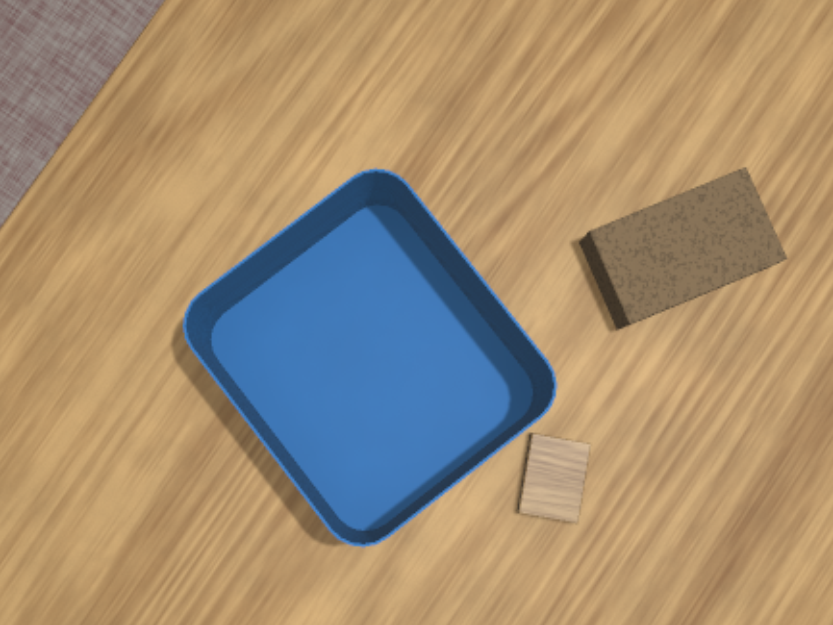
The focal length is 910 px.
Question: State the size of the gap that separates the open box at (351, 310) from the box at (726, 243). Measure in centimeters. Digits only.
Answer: 7.0

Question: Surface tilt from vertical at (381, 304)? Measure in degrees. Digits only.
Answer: 90

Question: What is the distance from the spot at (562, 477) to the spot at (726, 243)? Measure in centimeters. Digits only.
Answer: 19.4

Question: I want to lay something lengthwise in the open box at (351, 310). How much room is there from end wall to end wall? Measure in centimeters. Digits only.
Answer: 18.7

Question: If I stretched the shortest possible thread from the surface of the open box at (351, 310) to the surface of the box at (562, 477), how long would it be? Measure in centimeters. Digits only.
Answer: 1.0

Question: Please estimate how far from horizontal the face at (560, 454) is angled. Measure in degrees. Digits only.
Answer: 0

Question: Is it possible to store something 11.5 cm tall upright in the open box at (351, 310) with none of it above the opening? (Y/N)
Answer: N.

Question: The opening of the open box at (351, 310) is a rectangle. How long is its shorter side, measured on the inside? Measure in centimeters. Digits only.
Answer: 16.7

